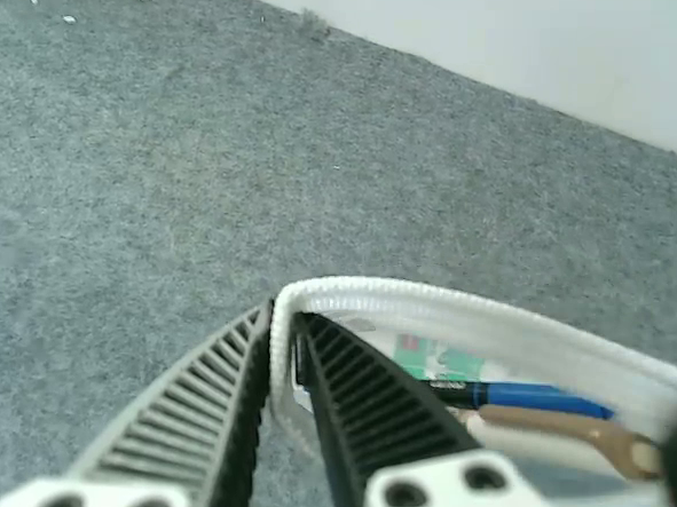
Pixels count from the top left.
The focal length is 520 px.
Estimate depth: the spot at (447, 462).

Roughly 77 millimeters

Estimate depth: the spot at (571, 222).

Roughly 345 millimeters

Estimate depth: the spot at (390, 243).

Roughly 329 millimeters

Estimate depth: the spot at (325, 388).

Roughly 104 millimeters

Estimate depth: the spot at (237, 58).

Roughly 388 millimeters

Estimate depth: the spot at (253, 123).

Roughly 363 millimeters

